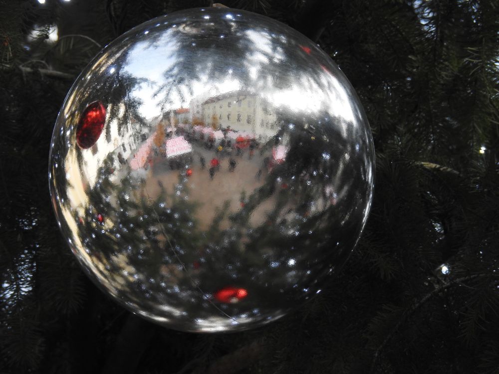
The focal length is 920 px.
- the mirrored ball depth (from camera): 53.2 centimetres.
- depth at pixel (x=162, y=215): 54.2 centimetres.
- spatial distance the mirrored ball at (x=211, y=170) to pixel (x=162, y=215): 4.1 centimetres.
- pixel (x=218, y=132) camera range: 53.2 centimetres.
